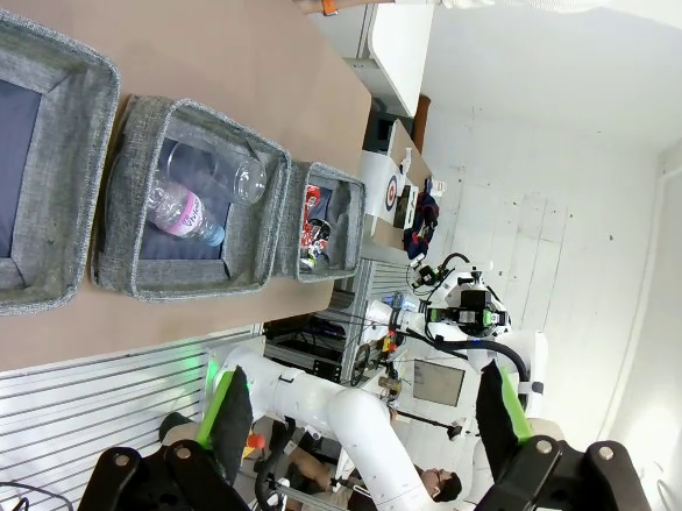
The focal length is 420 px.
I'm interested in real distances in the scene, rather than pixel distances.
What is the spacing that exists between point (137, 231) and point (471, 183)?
3.388 m

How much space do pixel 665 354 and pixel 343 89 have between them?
2788 mm

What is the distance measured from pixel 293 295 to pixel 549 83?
2518 millimetres

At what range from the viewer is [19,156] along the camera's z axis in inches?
12.07

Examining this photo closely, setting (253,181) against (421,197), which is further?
(421,197)

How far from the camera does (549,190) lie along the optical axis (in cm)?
318.1

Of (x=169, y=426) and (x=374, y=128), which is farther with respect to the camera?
(x=374, y=128)

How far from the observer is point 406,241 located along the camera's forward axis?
257.8 cm

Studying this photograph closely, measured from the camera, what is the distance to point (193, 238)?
527 mm

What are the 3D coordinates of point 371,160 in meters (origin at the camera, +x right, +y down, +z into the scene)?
(0.147, -0.455, 1.977)

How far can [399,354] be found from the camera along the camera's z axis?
2.726 metres

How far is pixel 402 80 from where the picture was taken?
1.343 metres

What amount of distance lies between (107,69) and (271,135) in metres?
0.426

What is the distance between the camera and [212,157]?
1.846 ft

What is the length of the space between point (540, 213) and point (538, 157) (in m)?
0.480

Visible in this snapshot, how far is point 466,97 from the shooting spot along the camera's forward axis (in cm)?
317.3

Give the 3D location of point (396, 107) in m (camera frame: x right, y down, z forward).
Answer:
(0.210, -0.564, 1.536)

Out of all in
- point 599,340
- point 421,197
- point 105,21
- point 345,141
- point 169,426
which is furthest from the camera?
point 599,340

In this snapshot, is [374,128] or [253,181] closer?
[253,181]

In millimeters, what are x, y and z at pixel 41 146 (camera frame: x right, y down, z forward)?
(-288, -108, 325)

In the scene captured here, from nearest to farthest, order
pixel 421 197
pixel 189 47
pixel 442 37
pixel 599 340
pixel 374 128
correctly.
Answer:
pixel 189 47 → pixel 374 128 → pixel 442 37 → pixel 421 197 → pixel 599 340

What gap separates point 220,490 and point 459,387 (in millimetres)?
2912

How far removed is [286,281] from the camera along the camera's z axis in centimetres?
88.6
